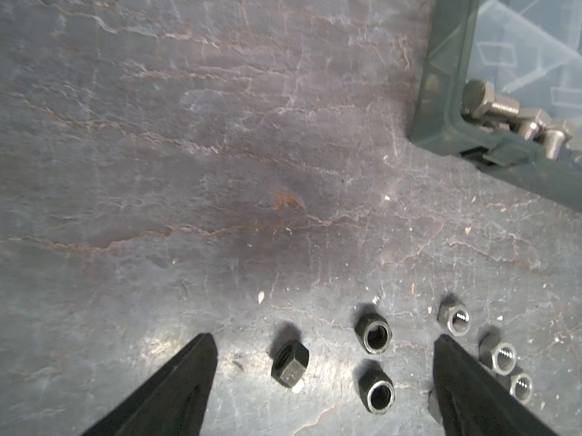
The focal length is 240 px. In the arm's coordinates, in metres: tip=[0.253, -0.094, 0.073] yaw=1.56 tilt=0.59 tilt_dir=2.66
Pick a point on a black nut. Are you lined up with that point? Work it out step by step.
Black nut: pixel (291, 360)
Spot straight below the gripper: (288, 301)
Offset right in the image ≈ -0.002 m
Offset up in the image ≈ -0.026 m
Image right, in the arm's axes = (cos(yaw), sin(yaw)) = (cos(1.56), sin(1.56)) = (0.011, 1.000)
Image up, in the arm's axes = (-sin(yaw), cos(yaw)) = (-1.000, 0.011)
Move = offset right × image right + offset up × image up = -0.002 × (0.011, 1.000) + (-0.026) × (-1.000, 0.011) = (0.026, -0.002) m
Goal = tip + move = (0.253, -0.094) + (0.026, -0.002) = (0.279, -0.096) m
Length of the move = √(0.026² + (-0.002)²) = 0.026 m
Lined up (within 0.02 m)? 0.026 ≥ 0.02, so no
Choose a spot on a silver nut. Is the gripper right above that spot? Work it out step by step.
Silver nut: pixel (453, 315)
Spot straight below the gripper: (288, 301)
Offset right in the image ≈ 0.120 m
Offset up in the image ≈ -0.018 m
Image right, in the arm's axes = (cos(yaw), sin(yaw)) = (cos(1.56), sin(1.56)) = (0.011, 1.000)
Image up, in the arm's axes = (-sin(yaw), cos(yaw)) = (-1.000, 0.011)
Move = offset right × image right + offset up × image up = 0.120 × (0.011, 1.000) + (-0.018) × (-1.000, 0.011) = (0.019, 0.120) m
Goal = tip + move = (0.253, -0.094) + (0.019, 0.120) = (0.272, 0.026) m
Length of the move = √(0.019² + 0.120²) = 0.121 m
Lined up (within 0.02 m)? 0.121 ≥ 0.02, so no
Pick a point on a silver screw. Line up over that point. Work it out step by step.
Silver screw: pixel (482, 103)
Spot straight below the gripper: (288, 301)
Offset right in the image ≈ 0.135 m
Offset up in the image ≈ 0.126 m
Image right, in the arm's axes = (cos(yaw), sin(yaw)) = (cos(1.56), sin(1.56)) = (0.011, 1.000)
Image up, in the arm's axes = (-sin(yaw), cos(yaw)) = (-1.000, 0.011)
Move = offset right × image right + offset up × image up = 0.135 × (0.011, 1.000) + 0.126 × (-1.000, 0.011) = (-0.125, 0.136) m
Goal = tip + move = (0.253, -0.094) + (-0.125, 0.136) = (0.128, 0.042) m
Length of the move = √((-0.125)² + 0.136²) = 0.185 m
Already lined up (within 0.02 m)? 0.185 ≥ 0.02, so no
